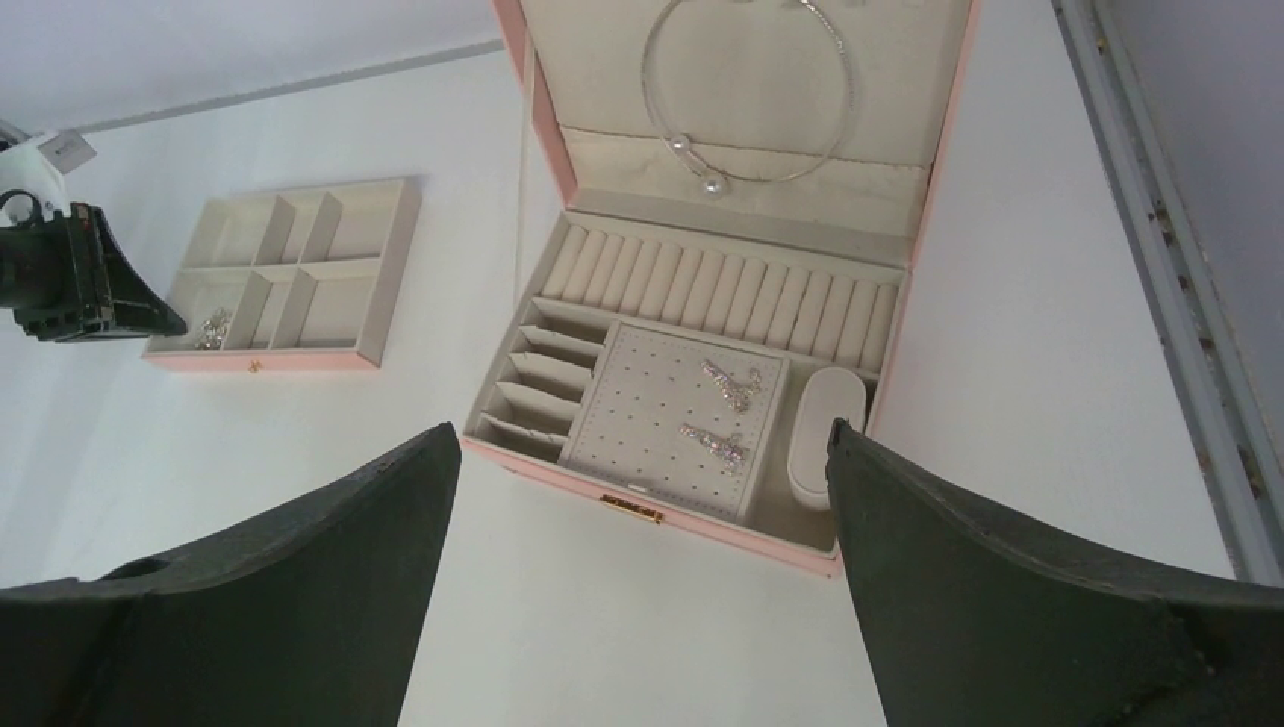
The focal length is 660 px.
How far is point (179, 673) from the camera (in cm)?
6.0
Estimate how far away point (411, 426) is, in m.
0.50
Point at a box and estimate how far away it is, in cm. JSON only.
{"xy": [763, 268], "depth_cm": 40.1}
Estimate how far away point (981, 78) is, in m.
0.50
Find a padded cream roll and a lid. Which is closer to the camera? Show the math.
Padded cream roll: at (554, 283), depth ≈ 43.0 cm
Lid: at (747, 61), depth ≈ 32.2 cm
Depths: 32.2 < 43.0
Answer: lid
